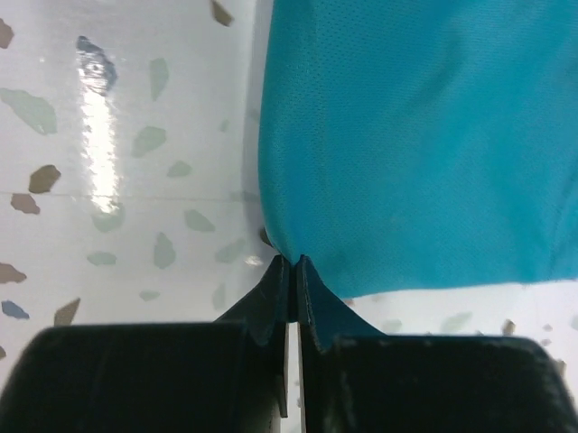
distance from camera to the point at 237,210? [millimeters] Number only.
157
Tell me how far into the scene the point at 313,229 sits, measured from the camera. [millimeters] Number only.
161
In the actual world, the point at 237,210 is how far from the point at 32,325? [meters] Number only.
0.104
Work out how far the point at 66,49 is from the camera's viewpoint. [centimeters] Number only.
12.4
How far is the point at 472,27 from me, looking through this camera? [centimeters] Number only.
14.5
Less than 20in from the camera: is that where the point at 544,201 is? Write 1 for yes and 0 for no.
1
